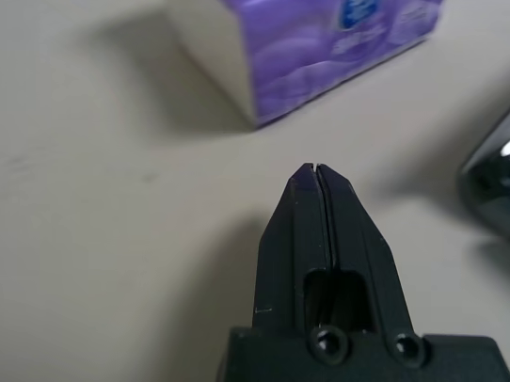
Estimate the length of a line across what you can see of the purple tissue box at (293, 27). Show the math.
True size ≈ 13.7 cm
Edges: (176, 27), (433, 27)
Size in the image = 433 - 176 = 257 px
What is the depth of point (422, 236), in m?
0.137
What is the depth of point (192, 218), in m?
0.150
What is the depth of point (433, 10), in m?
0.191
